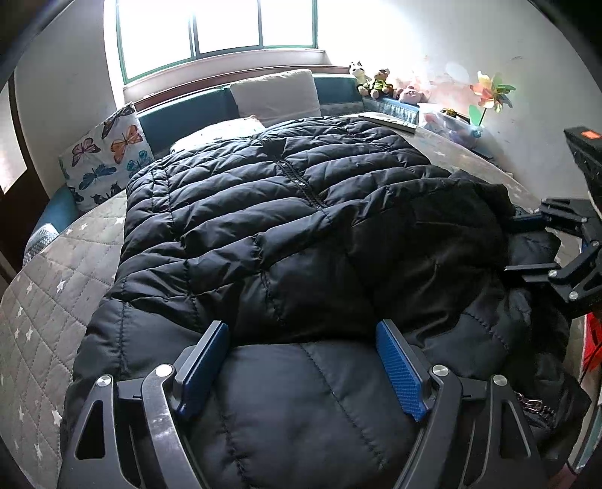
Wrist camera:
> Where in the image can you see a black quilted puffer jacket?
(286, 226)
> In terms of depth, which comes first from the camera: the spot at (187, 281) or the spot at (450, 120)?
spot at (187, 281)
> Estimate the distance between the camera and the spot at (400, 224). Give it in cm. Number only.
14.3
